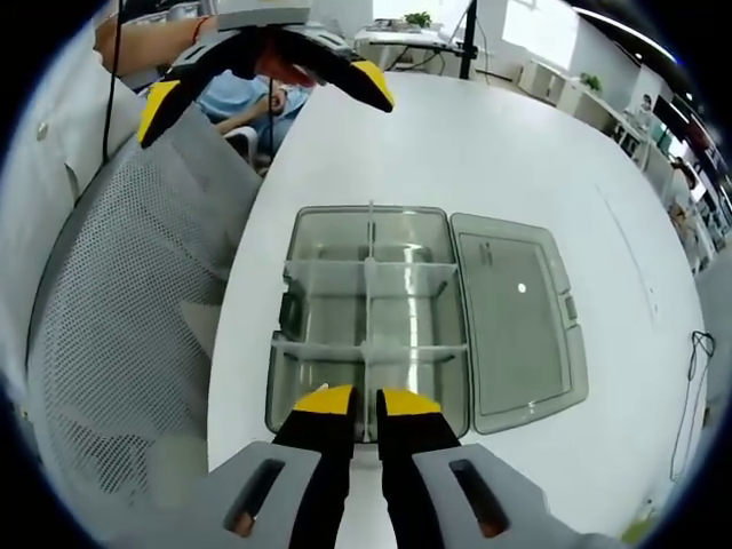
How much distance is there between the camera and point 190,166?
7.28 inches

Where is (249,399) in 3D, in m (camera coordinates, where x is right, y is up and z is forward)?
(-0.093, -0.095, 0.159)

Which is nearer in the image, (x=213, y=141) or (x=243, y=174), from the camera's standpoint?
(x=213, y=141)

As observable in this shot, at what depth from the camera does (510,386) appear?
13.4 centimetres

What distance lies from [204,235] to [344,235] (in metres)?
0.154

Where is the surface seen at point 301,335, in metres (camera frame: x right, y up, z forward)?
(-0.050, -0.042, 0.175)

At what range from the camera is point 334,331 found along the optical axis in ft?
0.604

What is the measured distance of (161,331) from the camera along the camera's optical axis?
156 mm

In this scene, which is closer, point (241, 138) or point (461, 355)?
point (461, 355)

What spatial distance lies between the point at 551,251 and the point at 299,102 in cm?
115.8

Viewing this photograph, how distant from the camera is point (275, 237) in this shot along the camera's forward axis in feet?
0.752

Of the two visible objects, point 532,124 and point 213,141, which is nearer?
point 213,141

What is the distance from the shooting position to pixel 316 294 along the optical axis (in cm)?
19.7

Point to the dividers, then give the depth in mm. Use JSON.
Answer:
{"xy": [368, 275], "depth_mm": 163}

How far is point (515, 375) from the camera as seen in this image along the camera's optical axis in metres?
0.138

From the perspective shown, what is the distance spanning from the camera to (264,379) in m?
0.167

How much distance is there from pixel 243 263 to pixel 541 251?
0.941 feet

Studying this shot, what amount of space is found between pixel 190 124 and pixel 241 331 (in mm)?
231
